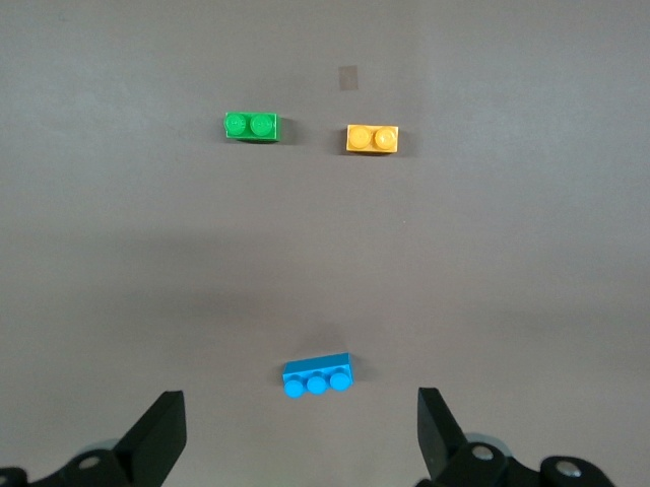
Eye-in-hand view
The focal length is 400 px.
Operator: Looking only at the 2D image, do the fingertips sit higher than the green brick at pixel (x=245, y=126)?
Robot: no
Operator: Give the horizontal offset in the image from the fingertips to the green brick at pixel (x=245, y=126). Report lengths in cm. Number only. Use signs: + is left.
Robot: +9.1
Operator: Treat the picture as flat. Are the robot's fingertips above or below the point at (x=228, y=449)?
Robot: above
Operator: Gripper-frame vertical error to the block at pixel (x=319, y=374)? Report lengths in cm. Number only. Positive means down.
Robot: +14.6
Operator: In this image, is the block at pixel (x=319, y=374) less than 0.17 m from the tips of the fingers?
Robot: no
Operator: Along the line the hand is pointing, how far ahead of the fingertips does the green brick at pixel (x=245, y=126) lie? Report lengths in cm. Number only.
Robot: 33.0
